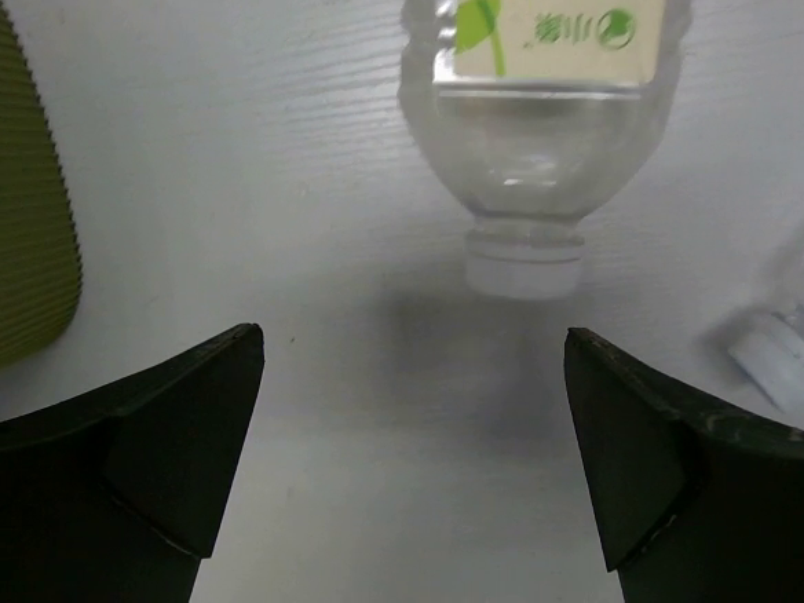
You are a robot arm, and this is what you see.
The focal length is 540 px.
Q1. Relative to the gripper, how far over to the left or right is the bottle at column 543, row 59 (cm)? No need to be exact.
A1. Right by 3 centimetres

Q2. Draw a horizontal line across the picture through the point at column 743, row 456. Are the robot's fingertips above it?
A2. Yes

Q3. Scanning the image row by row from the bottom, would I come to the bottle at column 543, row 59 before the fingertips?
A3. No

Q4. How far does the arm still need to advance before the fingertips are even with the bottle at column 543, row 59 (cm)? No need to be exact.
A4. Roughly 5 centimetres

